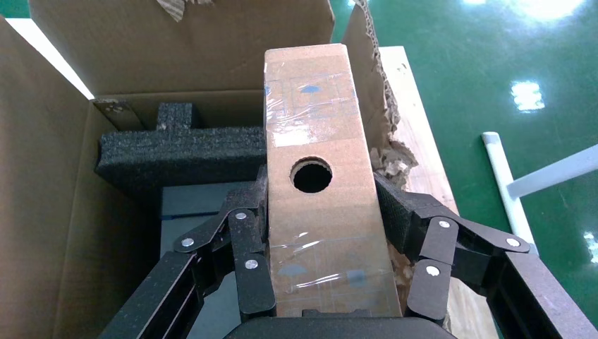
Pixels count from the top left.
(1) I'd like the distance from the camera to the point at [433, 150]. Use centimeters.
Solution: ~112.1 centimeters.
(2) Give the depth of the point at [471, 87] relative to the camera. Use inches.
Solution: ~54.5 inches.
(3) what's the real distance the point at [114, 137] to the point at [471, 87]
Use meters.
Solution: ~1.469 meters.
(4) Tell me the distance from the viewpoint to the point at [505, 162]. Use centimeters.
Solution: ~124.5 centimeters.
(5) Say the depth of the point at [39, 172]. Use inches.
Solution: ~10.7 inches.
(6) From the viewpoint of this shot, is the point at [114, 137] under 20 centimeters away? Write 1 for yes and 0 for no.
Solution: 0
